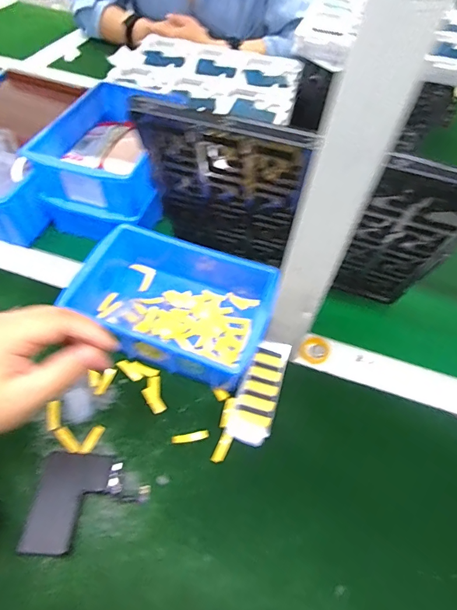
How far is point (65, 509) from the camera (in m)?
0.323
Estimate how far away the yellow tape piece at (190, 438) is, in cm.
37.1
